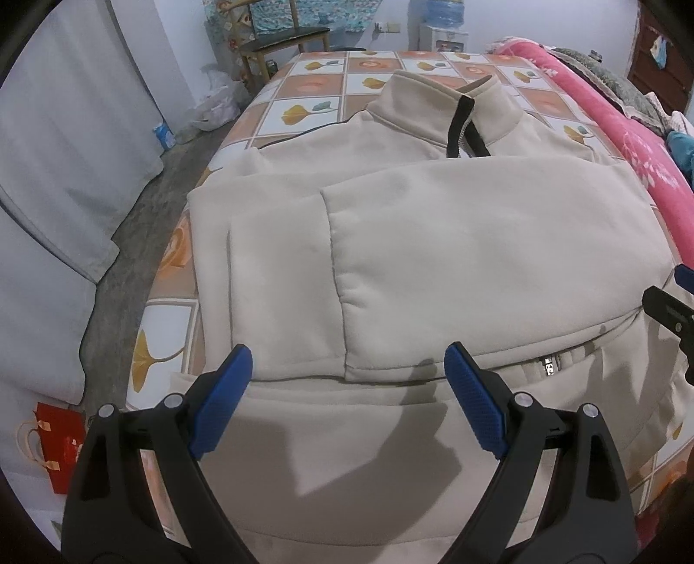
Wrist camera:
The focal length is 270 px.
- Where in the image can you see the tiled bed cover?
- column 312, row 108
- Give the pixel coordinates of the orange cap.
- I don't see an orange cap.
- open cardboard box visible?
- no
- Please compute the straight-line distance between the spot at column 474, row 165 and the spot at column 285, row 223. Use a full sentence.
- As the crow flies, the spot at column 474, row 165 to the spot at column 285, row 223 is 157 mm.
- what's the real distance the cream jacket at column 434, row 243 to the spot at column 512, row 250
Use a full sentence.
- Going straight from the cream jacket at column 434, row 243 to the spot at column 512, row 250 covers 54 mm.
